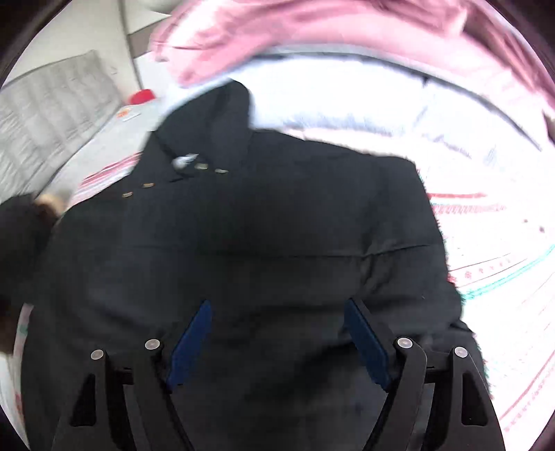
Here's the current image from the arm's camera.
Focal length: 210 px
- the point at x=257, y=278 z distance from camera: 17.7 centimeters
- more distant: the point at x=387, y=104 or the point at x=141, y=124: The point at x=141, y=124
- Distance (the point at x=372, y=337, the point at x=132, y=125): 94.9 centimeters
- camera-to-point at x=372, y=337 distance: 7.9 centimeters
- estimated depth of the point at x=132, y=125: 60.5 centimeters
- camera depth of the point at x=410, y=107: 22.8 centimeters
